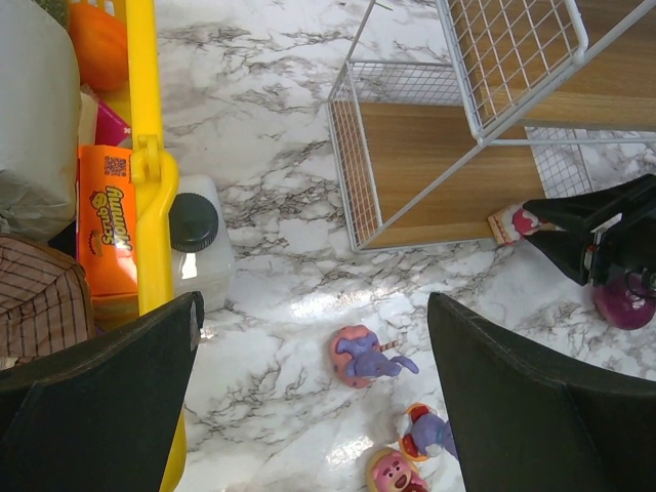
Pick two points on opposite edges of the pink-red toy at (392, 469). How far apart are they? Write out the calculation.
Actual span ~ 5.0 cm
Edge pixels: (366, 469), (416, 469)
Span in pixels = 416 - 366 = 50 px
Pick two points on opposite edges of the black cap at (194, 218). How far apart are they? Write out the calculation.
Actual span ~ 3.6 cm
Edge pixels: (194, 194), (194, 252)
Span in pixels = 252 - 194 = 58 px
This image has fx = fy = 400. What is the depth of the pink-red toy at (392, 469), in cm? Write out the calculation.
Depth = focal length * actual span / span in pixels = 400 * 5.0 / 50 = 40.0 cm
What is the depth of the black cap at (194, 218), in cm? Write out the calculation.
Depth = focal length * actual span / span in pixels = 400 * 3.6 / 58 = 24.8 cm
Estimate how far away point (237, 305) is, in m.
0.412
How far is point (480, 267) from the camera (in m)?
0.509
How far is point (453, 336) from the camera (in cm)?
11.8
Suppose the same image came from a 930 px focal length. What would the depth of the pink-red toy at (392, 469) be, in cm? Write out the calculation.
Depth = focal length * actual span / span in pixels = 930 * 5.0 / 50 = 93.0 cm
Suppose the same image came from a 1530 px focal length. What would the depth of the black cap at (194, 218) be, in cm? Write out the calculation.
Depth = focal length * actual span / span in pixels = 1530 * 3.6 / 58 = 95.0 cm
